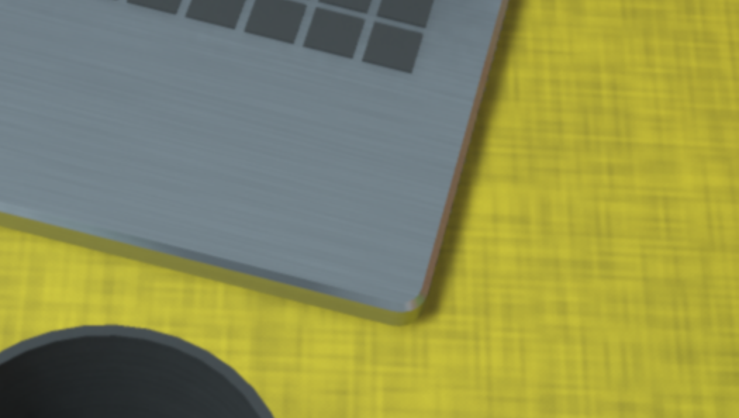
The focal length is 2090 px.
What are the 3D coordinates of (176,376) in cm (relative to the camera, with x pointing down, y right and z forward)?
(4.1, -4.7, 51.0)

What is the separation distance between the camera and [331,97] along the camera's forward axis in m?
0.642

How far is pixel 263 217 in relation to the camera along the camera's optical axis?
615 mm

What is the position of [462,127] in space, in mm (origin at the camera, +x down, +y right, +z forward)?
(-25, 28, 640)

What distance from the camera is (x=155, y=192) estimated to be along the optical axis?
61.7 centimetres

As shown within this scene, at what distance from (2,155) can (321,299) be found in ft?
0.342

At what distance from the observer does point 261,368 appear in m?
0.600

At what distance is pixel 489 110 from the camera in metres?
0.659

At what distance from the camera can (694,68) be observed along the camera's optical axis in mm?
676

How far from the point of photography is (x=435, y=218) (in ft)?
2.033

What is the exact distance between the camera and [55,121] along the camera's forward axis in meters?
0.628

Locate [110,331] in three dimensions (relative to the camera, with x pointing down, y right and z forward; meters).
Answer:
(0.029, -0.062, 0.504)

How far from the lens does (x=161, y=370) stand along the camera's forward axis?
51.0 centimetres
